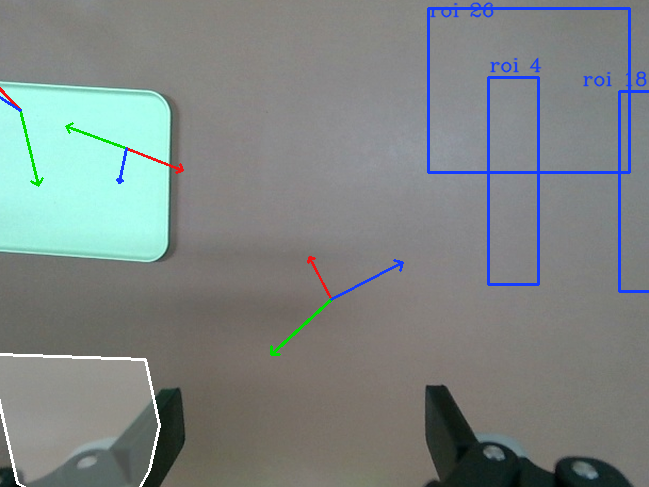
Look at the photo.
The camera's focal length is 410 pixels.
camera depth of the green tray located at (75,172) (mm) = 656
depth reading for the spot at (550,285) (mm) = 639
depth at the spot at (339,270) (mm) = 656
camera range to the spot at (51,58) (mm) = 640
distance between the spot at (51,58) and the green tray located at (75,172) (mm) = 177
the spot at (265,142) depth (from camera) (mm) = 637
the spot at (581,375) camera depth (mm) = 654
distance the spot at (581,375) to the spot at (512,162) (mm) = 363
